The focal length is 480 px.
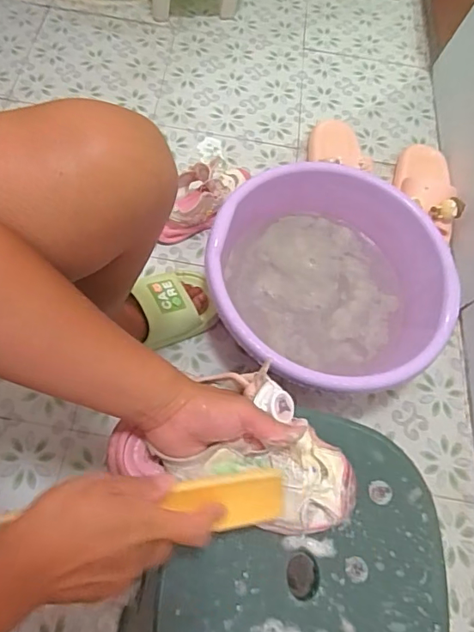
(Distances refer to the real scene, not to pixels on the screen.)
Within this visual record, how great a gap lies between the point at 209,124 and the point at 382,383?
0.634m

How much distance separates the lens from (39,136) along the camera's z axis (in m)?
0.307

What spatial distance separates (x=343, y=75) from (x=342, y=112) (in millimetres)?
117

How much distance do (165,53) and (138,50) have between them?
0.063 meters

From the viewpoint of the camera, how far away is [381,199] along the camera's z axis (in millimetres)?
768

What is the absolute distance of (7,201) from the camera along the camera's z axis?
0.303m

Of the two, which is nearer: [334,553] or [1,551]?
[1,551]

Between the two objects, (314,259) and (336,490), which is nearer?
(336,490)

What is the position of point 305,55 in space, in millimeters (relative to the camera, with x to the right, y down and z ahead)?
(159, -618, 1090)

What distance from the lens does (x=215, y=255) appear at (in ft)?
2.193

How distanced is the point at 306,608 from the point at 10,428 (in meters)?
0.470

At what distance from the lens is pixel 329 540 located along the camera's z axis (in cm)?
46.6

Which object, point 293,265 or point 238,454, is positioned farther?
point 293,265

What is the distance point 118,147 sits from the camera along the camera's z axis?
0.315 meters

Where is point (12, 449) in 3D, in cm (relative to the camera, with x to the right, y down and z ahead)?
(-32.4, 18.7, 69.3)

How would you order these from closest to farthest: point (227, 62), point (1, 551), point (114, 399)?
point (1, 551) → point (114, 399) → point (227, 62)

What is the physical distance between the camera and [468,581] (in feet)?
2.470

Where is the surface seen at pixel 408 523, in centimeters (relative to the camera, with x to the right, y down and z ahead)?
(14.8, 17.9, 47.8)

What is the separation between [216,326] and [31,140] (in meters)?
0.528

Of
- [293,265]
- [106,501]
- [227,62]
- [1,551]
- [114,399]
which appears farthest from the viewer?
[227,62]

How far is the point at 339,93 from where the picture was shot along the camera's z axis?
1.055m

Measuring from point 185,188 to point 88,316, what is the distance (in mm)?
604

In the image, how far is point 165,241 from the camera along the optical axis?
0.845m
